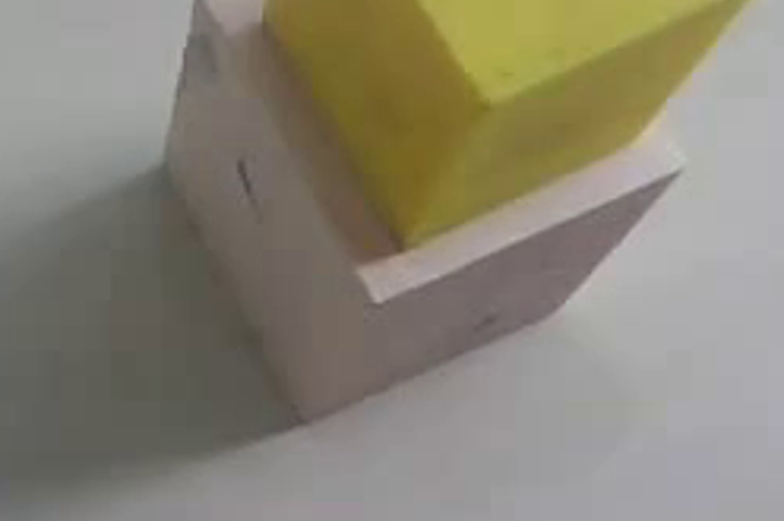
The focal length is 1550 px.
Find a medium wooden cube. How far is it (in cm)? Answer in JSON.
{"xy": [355, 311], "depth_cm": 31.8}
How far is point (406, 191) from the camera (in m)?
0.296
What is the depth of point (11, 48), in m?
0.410
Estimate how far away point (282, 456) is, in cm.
38.0
